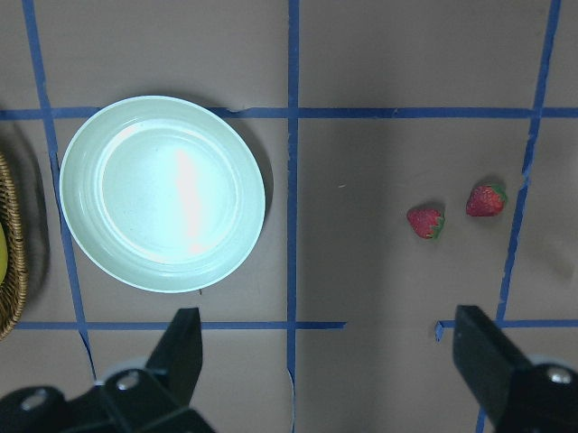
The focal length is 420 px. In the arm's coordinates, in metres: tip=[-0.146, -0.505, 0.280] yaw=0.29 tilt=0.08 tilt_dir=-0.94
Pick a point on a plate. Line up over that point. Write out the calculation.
Plate: pixel (162, 194)
Spot straight below the gripper: (305, 174)
Error right in the image ≈ -0.146 m
Error up in the image ≈ -0.016 m
Image right, in the arm's axes = (cos(yaw), sin(yaw)) = (cos(0.29), sin(0.29)) = (0.958, 0.286)
Image up, in the arm's axes = (-sin(yaw), cos(yaw)) = (-0.286, 0.958)
Move = error right · image right + error up · image up = -0.146 · (0.958, 0.286) + (-0.016) · (-0.286, 0.958) = (-0.135, -0.057) m
New position = tip + move = (-0.146, -0.505) + (-0.135, -0.057) = (-0.281, -0.562) m
Distance to move = √((-0.135)² + (-0.057)²) = 0.147 m
Lined up to begin with (within 0.02 m)? 0.147 ≥ 0.02, so no
